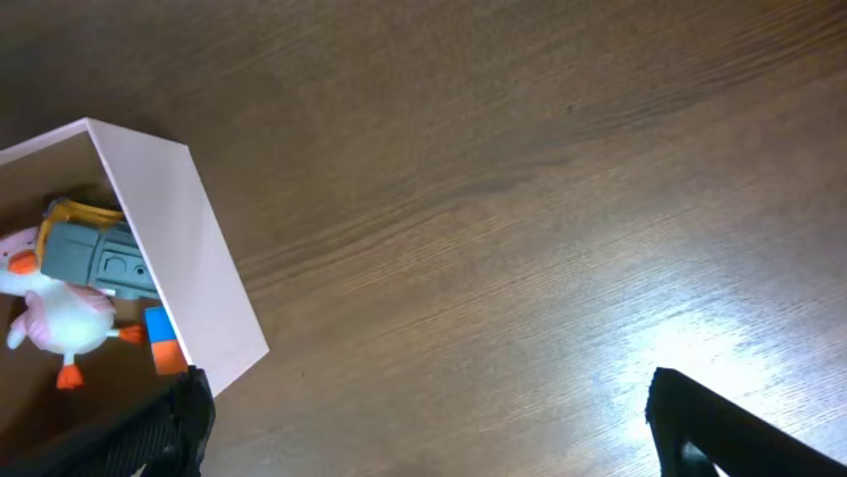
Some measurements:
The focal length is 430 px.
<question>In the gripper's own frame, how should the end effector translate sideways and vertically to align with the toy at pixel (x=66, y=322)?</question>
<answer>26.6 cm left, 12.0 cm down.</answer>
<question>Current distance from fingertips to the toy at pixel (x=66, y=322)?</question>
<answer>~34.8 cm.</answer>
